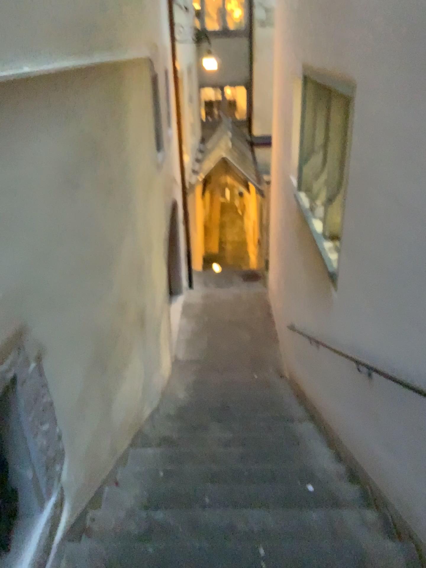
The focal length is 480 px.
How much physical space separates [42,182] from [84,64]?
0.98 metres

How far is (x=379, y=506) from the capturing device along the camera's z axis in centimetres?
266

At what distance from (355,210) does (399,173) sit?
2.61ft

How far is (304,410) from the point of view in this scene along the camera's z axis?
15.4ft

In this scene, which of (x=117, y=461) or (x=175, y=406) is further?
(x=175, y=406)

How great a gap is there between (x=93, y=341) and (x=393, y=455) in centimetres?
171

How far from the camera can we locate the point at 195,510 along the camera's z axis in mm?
2596

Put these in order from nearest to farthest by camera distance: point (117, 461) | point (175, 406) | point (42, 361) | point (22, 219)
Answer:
point (22, 219)
point (42, 361)
point (117, 461)
point (175, 406)

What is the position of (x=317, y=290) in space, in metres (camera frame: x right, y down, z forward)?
(0.93, 0.11, 4.18)

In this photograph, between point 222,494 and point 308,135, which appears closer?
point 222,494

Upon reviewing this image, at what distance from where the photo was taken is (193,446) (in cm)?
376

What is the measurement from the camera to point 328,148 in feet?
14.2

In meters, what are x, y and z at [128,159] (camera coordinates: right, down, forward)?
(-0.69, -0.98, 3.93)

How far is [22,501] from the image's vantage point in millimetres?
1990

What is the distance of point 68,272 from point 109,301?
0.80m

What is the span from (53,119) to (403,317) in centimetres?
186

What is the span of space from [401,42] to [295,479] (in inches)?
101

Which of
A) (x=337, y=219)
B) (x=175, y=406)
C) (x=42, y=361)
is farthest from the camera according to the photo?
(x=175, y=406)

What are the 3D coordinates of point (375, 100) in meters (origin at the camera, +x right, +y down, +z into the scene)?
(0.87, -0.95, 2.53)

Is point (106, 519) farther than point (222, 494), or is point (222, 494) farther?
point (222, 494)

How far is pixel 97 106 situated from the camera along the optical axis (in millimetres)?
2881

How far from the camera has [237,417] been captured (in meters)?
4.52

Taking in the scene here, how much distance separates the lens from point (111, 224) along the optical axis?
10.3 ft
